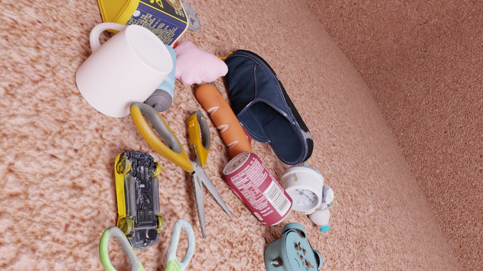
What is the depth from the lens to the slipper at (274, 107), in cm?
65.6
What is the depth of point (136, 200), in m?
0.350
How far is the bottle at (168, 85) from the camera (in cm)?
50.7
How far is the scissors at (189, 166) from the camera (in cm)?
46.4
